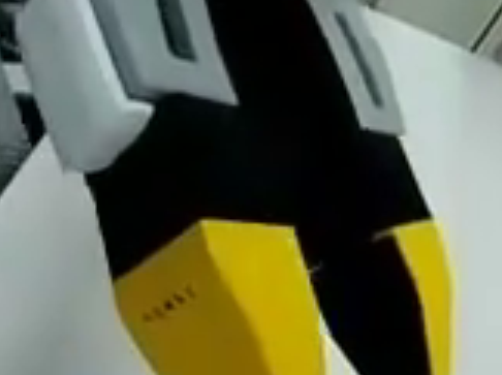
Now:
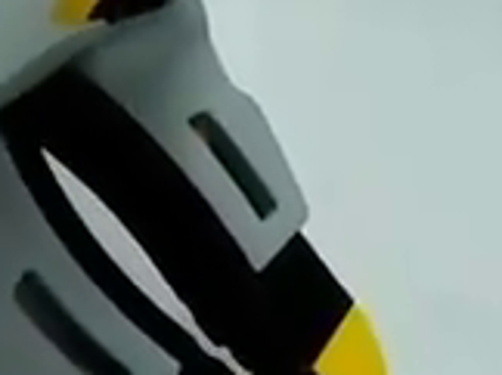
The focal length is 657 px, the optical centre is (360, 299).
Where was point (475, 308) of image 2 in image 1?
out of view
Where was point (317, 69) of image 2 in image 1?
[483, 271]
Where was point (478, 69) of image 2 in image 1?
out of view
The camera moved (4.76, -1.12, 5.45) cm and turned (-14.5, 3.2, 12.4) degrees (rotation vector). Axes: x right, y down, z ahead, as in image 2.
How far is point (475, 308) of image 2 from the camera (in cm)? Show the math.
Match in image 1: out of view, so can't triangulate
Depth by eye ~ 22.2 cm
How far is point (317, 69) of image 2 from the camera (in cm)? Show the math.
Match in image 1: (483, 271)
Lens distortion: too large to triangulate
Depth by eye ~ 25.6 cm
